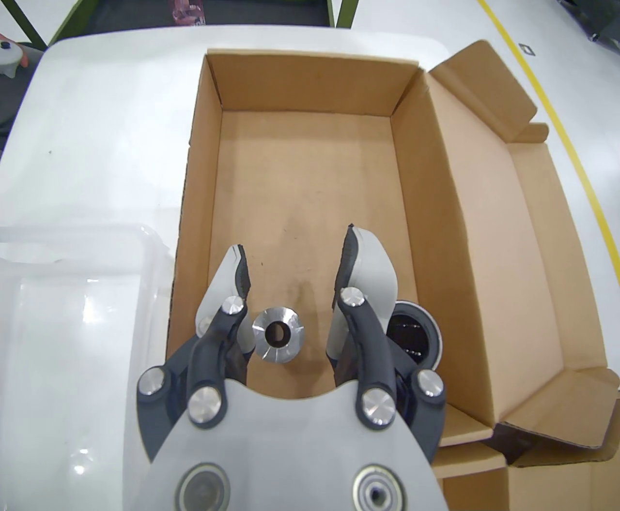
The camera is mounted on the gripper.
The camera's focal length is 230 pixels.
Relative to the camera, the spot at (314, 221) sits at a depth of 24 centimetres.
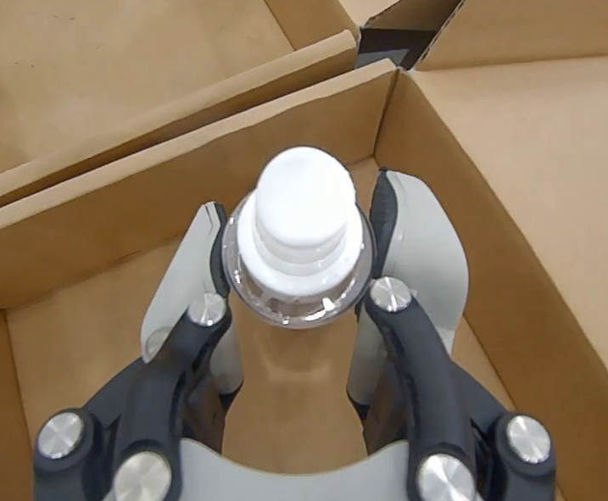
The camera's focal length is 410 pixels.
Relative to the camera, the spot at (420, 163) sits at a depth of 18 centimetres.
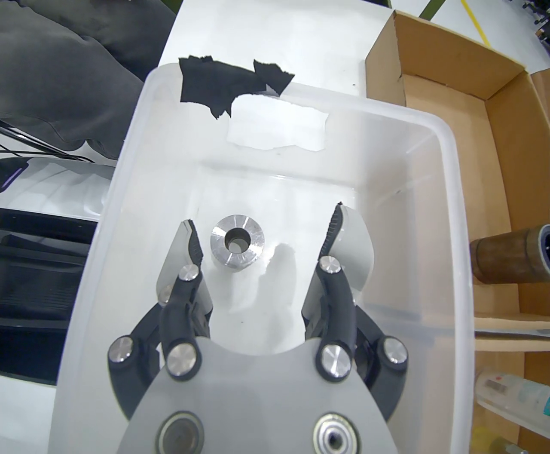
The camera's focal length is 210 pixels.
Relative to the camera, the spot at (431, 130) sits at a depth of 13 centimetres.
